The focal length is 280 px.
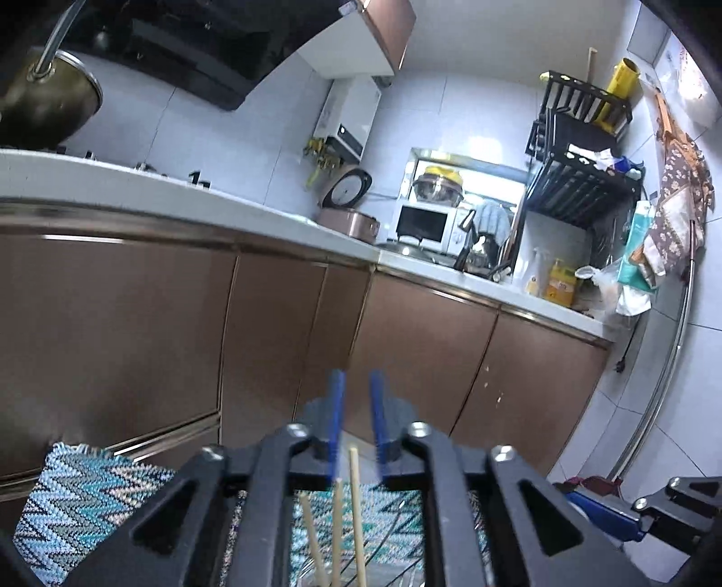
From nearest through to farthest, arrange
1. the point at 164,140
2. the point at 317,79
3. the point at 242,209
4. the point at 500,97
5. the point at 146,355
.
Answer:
the point at 146,355
the point at 242,209
the point at 164,140
the point at 317,79
the point at 500,97

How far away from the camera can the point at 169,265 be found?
0.30 metres

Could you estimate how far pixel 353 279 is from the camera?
0.85m

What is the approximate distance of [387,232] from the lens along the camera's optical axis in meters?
1.51

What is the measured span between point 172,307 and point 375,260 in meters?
0.70

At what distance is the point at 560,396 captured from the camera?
0.71m

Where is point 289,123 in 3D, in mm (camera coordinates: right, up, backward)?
(-313, 833, -1056)

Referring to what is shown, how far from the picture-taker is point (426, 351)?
0.90m

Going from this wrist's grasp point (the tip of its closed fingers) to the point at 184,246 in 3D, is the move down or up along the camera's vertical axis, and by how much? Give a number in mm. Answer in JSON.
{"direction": "up", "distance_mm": 113}

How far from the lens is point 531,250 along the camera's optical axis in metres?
1.20

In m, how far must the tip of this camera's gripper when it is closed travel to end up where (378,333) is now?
0.84

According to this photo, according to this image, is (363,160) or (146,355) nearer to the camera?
(146,355)

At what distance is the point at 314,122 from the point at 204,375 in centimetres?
130.3

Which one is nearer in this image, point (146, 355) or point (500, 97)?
point (146, 355)

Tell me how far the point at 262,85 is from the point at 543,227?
148.4 centimetres

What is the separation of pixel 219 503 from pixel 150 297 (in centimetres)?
34.1

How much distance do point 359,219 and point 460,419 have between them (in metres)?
0.98

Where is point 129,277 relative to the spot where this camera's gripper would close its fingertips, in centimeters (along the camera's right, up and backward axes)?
(-27.6, 6.8, -12.1)

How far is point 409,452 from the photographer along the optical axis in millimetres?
72

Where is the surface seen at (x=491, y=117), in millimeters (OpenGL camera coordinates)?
(796, 1108, -1229)

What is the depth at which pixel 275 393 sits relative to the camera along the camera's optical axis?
0.64 m

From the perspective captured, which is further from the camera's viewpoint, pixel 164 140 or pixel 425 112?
pixel 425 112

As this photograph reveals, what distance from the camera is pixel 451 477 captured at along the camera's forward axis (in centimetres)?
5.5

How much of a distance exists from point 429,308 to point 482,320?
182 millimetres

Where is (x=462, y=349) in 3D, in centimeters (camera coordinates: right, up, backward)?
(34.5, -14.9, -85.3)

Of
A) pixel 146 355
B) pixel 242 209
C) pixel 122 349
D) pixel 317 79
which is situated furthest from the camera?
pixel 317 79

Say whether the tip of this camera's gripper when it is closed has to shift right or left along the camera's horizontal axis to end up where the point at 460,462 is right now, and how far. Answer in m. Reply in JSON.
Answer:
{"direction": "right", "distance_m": 0.028}
